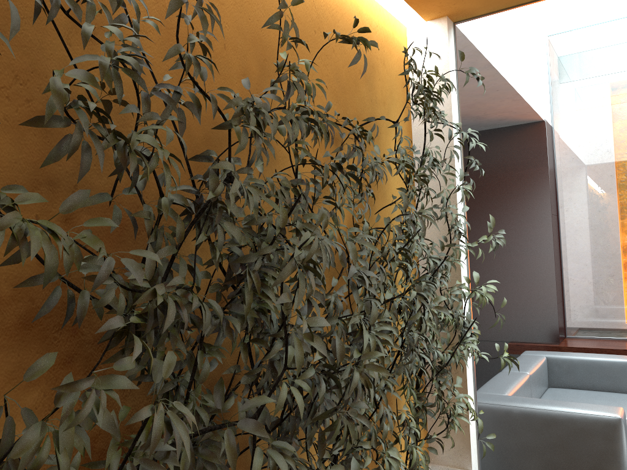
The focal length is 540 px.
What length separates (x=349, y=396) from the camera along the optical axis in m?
1.38

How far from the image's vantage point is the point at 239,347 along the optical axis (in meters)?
1.82

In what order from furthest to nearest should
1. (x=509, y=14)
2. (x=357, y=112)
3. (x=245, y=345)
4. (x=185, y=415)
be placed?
(x=509, y=14) > (x=357, y=112) > (x=245, y=345) > (x=185, y=415)

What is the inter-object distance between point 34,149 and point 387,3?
6.92 metres

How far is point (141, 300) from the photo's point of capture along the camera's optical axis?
3.49 ft

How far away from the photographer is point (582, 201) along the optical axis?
19.9ft

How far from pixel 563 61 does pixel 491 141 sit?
1.24m

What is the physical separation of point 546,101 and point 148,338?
233 inches

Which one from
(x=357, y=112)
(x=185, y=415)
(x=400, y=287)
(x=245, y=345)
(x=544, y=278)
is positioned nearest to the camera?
(x=185, y=415)

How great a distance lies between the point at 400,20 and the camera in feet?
10.9

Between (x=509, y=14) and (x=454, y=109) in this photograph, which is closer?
(x=454, y=109)

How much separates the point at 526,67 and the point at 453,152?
2.62m

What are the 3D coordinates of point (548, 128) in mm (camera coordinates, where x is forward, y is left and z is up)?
(6020, -2610, 1185)

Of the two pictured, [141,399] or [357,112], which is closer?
[141,399]

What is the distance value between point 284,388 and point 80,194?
0.58 meters

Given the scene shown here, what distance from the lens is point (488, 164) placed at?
616 cm

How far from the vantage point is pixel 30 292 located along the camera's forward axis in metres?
1.23

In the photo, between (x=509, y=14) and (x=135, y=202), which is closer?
(x=135, y=202)

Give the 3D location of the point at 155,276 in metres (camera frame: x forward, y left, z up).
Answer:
(1.28, 0.37, -0.10)

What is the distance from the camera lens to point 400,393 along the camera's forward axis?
9.47ft

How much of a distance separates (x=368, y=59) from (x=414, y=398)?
1.74 m

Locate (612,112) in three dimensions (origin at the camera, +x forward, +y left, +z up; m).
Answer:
(5.92, -3.26, 1.34)

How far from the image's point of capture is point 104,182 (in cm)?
141
